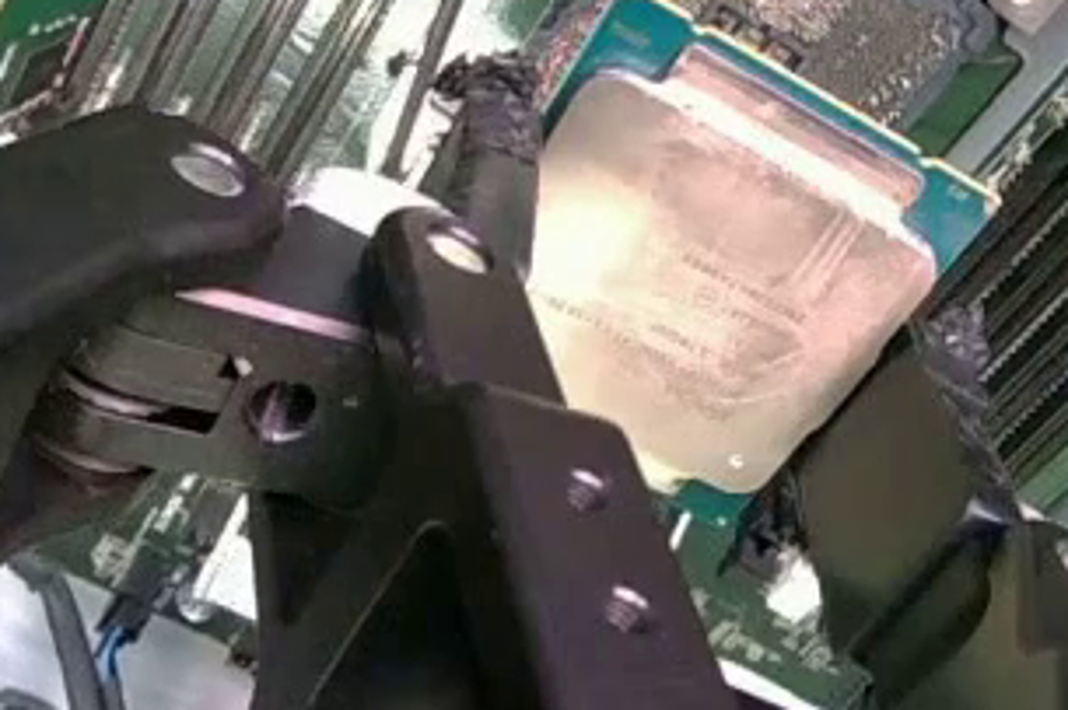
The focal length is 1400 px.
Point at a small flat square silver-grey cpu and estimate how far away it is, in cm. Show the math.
Pixel: (730, 264)
Opposite edges: (539, 153), (872, 366)
Size in pixels = sqrt((872 - 539)^2 + (366 - 153)^2) = 395 px
True size: about 4.3 cm
Depth = focal length * true size / size in pixels = 1400 * 4.3 / 395 = 15.2 cm
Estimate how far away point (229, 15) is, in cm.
18.9
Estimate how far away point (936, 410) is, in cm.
13.9
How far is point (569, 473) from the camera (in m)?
0.086
